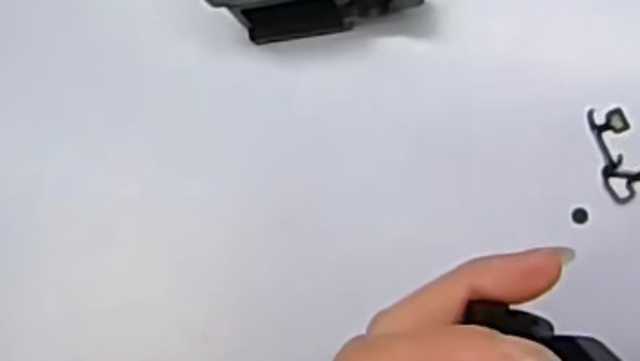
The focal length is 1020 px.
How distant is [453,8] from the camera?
33.4 centimetres

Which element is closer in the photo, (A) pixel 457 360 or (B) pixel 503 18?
(A) pixel 457 360

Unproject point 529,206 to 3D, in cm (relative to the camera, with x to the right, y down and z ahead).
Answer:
(6.6, 0.8, 32.0)

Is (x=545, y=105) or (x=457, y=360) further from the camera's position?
(x=545, y=105)

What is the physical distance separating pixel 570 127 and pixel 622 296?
0.180 ft

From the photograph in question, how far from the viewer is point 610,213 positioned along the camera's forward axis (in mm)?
312

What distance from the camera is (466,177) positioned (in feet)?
1.077

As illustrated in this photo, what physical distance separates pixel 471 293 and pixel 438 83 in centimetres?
9.9

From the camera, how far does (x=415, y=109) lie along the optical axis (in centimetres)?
33.6

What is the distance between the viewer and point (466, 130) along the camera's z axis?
33.0cm

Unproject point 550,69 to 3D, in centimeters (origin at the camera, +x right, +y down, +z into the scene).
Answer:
(7.3, -3.5, 32.2)

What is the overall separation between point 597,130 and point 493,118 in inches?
1.30

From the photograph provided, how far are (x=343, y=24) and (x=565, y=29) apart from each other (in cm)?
7.0

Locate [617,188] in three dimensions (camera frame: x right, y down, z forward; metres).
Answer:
(0.091, 0.003, 0.312)

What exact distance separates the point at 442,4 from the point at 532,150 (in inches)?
2.23

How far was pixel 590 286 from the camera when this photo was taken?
31.0 centimetres

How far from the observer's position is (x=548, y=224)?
0.317 meters

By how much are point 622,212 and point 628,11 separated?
6.2 cm

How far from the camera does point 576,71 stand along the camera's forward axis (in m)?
0.320

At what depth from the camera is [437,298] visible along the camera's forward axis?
25.8 cm
